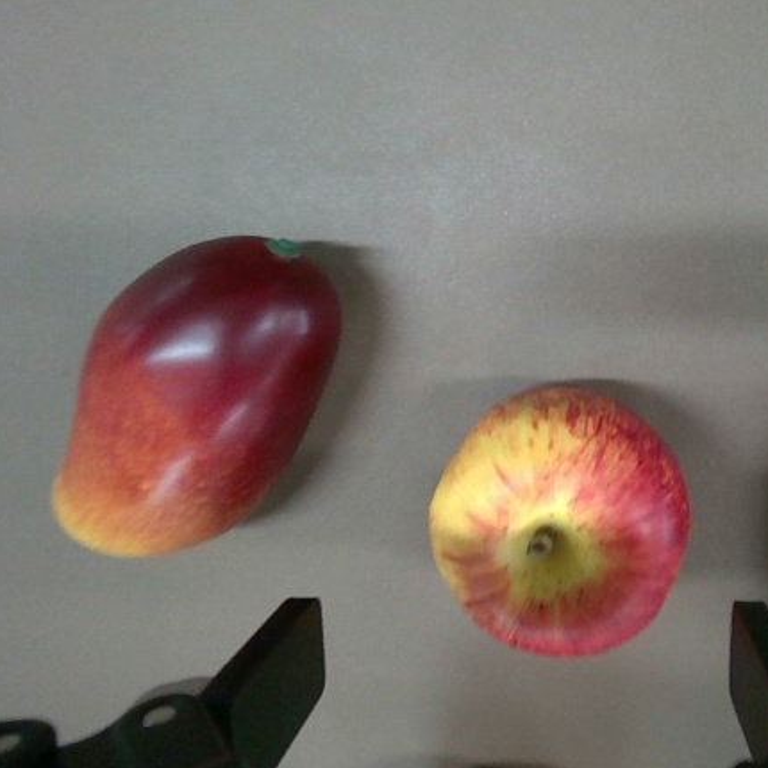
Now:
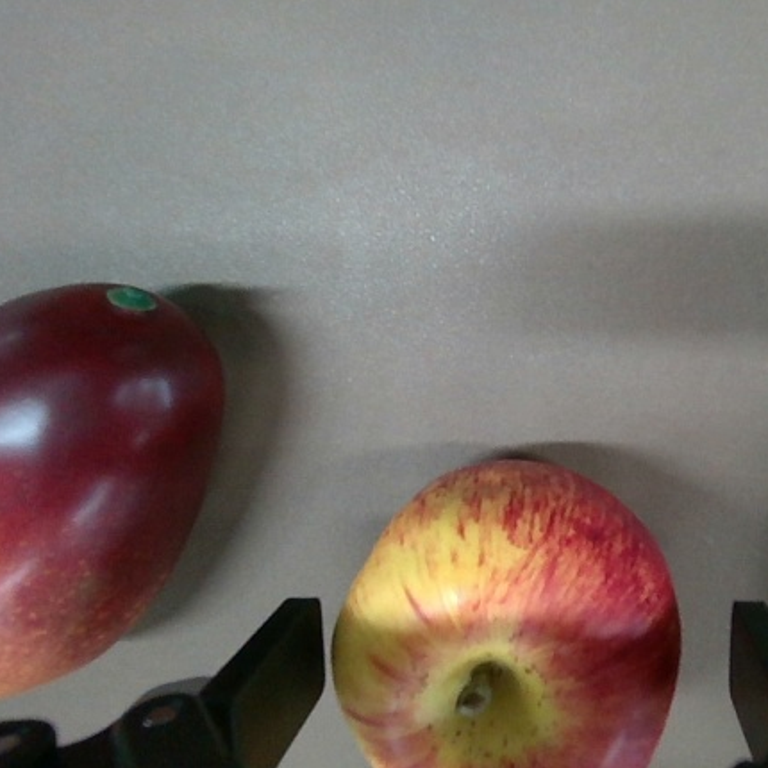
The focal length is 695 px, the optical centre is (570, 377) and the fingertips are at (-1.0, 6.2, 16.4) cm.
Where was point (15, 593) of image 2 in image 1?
[192, 466]
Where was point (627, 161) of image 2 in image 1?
[662, 159]
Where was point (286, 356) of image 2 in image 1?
[382, 301]
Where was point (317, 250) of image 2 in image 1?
[412, 218]
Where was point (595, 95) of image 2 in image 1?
[640, 106]
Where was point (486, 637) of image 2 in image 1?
[551, 500]
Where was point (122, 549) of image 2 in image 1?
[268, 438]
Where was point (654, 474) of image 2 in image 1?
[671, 405]
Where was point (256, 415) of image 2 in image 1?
[354, 348]
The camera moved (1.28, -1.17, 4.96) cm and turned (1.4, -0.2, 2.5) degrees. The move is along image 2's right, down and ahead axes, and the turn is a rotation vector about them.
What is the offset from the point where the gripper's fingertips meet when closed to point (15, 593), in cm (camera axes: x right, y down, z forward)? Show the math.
Match in image 1: (192, 466)
Lens distortion: small
With the camera's turn undone = (192, 466) rotated by (-1.4, 0.2, -2.5) degrees = (198, 500)
Disparity in x = 198 − 15 = 183 px
Pixels from centre = 198 − 570 = -372 px
Depth = (focal length × move right − pixels from centre × move ahead) ÷ disparity = (695 × 1.28 − (-372) × 4.96) ÷ 183 = (889.6 − (-1845.12)) ÷ 183 = 2734.72 ÷ 183 = 14.9 cm
Right of the camera = (x − centre x) × depth ÷ focal length = (15 − 570) × 14.9 ÷ 695 = -11.9 cm
Down from the camera = (y − centre y) × depth ÷ focal length = (593 − 377) × 14.9 ÷ 695 = 4.6 cm
From the fingertips = (right, down, depth) − fingertips = (-11.9, 4.6, 14.9) − (-1.0, 6.2, 16.4) = (-10.9, -1.6, -1.5) cm
Between the fingers? no
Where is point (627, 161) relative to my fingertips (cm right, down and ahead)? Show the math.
Match in image 1: (662, 159)
Lens distortion: small
With the camera's turn undone = (662, 159) rotated by (-1.4, 0.2, -2.5) degrees = (655, 174)
Disparity in x = 655 − 627 = 28 px
Pixels from centre = 655 − 570 = 85 px
Depth = (focal length × move right − pixels from centre × move ahead) ÷ disparity = (695 × 1.28 − 85 × 4.96) ÷ 28 = (889.6 − 421.6) ÷ 28 = 468 ÷ 28 = 16.7 cm
Right of the camera = (x − centre x) × depth ÷ focal length = (627 − 570) × 16.7 ÷ 695 = 1.4 cm
Down from the camera = (y − centre y) × depth ÷ focal length = (161 − 377) × 16.7 ÷ 695 = -5.2 cm
From the fingertips = (right, down, depth) − fingertips = (1.4, -5.2, 16.7) − (-1.0, 6.2, 16.4) = (2.4, -11.4, 0.3) cm
Between the fingers? no
